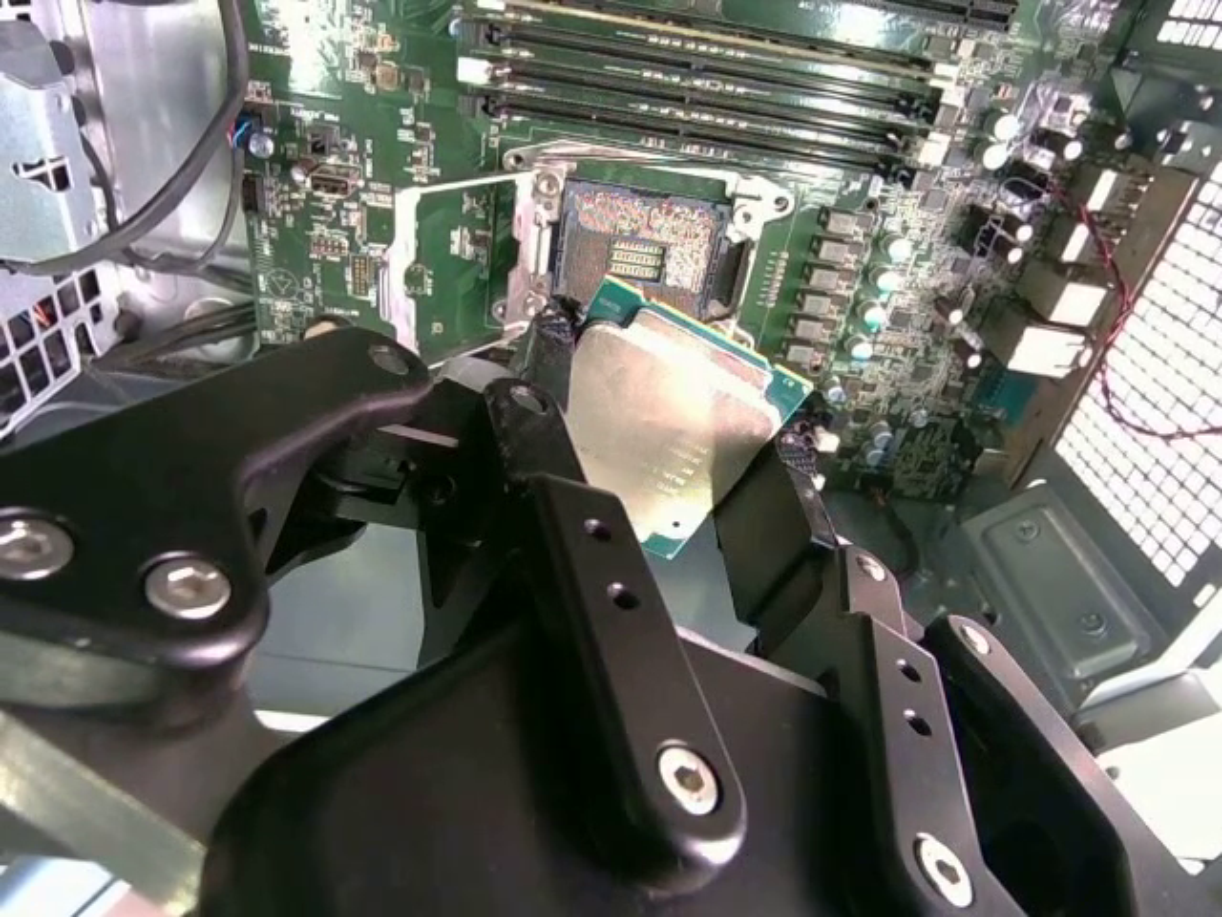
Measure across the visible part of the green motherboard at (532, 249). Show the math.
Real span ≈ 29.3 cm
Edges: (252, 249), (1047, 249)
Span in pixels = 1047 - 252 = 795 px
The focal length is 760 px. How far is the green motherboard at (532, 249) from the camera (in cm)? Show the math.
Distance = focal length × real span / span in pixels = 760 × 29.3 / 795 = 28.0 cm
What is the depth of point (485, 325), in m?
0.296
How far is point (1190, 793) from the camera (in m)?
0.211
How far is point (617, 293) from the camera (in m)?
0.139
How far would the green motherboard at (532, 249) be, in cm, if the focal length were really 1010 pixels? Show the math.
Distance = focal length × real span / span in pixels = 1010 × 29.3 / 795 = 37.2 cm
